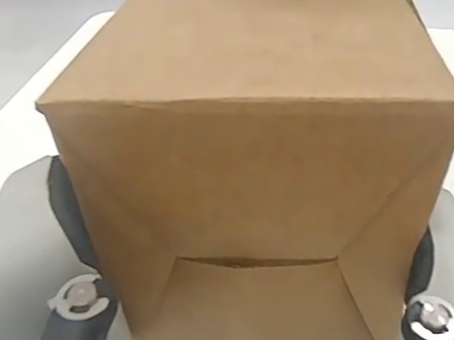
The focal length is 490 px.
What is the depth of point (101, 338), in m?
0.085
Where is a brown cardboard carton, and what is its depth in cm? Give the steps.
Pixel: (257, 144)
Opposite edges: (69, 172), (445, 172)
Size in pixels = 445 − 69 = 376 px
Real size ≈ 7.5 cm
Depth = focal length × real size ÷ size in pixels = 490 × 7.5 ÷ 376 = 9.8 cm
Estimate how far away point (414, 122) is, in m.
0.091
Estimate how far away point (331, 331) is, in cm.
12.2
